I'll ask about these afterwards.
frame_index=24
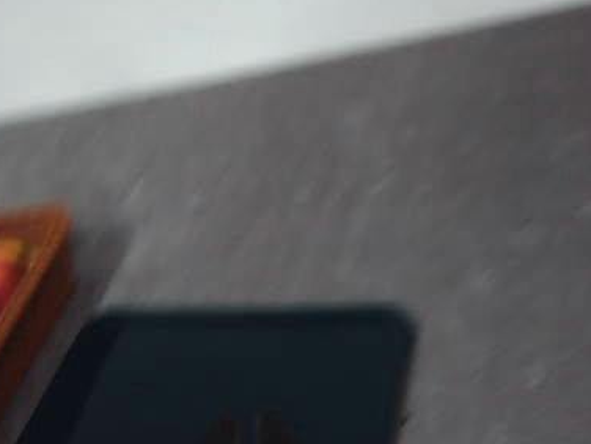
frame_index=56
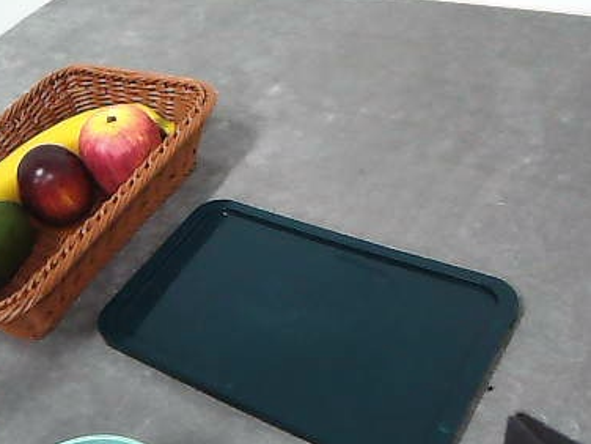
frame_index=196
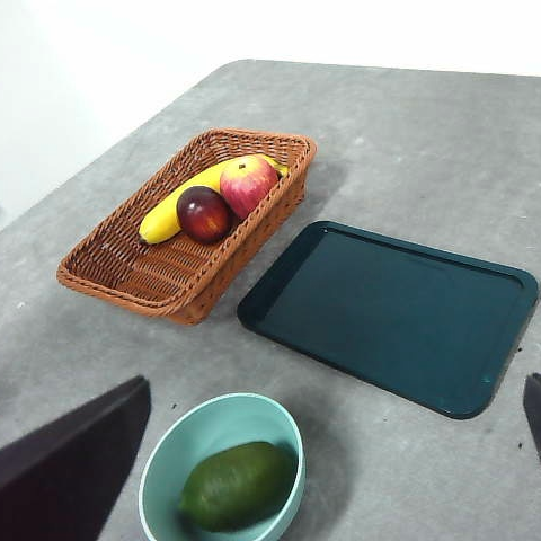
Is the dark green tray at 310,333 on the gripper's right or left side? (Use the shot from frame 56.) right
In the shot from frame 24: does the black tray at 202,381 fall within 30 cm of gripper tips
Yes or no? no
